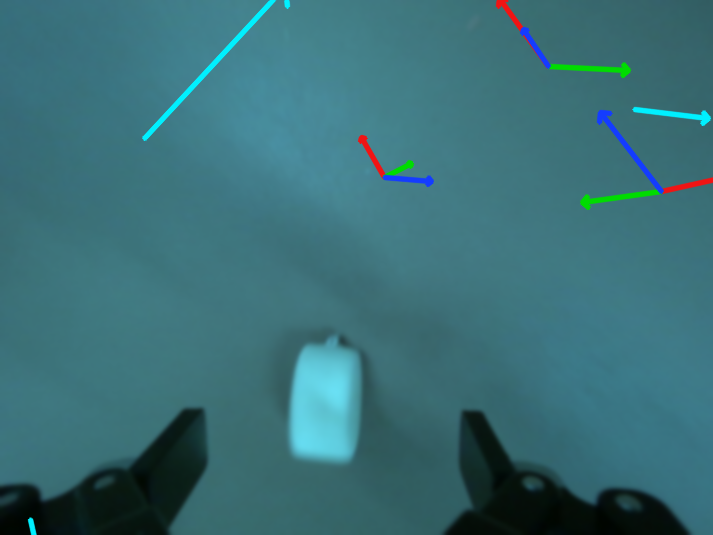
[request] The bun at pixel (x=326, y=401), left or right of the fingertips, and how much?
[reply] left: 0.7 centimeters
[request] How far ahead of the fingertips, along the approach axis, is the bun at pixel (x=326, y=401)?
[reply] approximately 6.3 centimeters
